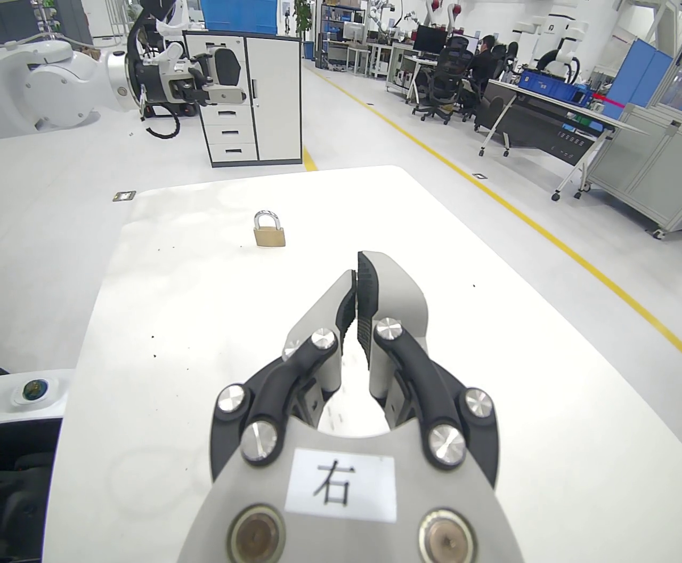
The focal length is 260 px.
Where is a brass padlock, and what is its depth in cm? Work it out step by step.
Location: (266, 235)
Edge pixels: (253, 229), (281, 227)
Size in the image = √((281 − 253)² + (229 − 227)²) = 28 px
Physical size ≈ 4.4 cm
Distance = focal length × physical size ÷ size in the image = 260 × 4.4 ÷ 28 = 40.9 cm
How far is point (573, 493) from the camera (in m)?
0.194
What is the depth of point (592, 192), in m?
2.425
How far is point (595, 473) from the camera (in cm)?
20.4
